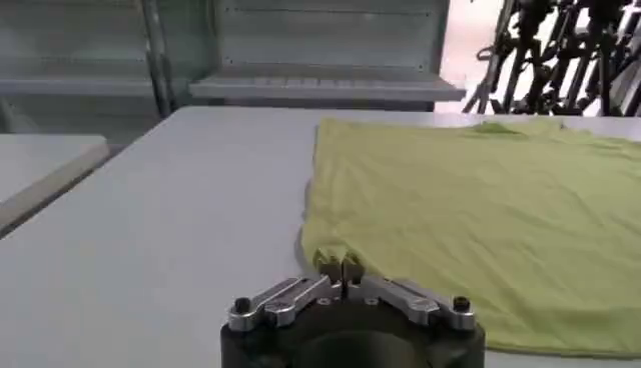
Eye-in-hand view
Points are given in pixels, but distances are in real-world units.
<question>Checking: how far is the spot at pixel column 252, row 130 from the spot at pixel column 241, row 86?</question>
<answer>roughly 62.9 centimetres</answer>
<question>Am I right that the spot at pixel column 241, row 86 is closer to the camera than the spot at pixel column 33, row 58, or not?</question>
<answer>yes</answer>
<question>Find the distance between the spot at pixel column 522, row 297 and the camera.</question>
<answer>It's roughly 22.9 centimetres from the lens.</answer>
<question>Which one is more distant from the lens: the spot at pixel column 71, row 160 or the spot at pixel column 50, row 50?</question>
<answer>The more distant is the spot at pixel column 50, row 50.</answer>
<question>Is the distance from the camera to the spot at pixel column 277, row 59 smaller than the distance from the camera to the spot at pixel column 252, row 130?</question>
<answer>no</answer>
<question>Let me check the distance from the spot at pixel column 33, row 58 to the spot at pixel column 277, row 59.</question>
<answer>Roughly 99.6 centimetres.</answer>
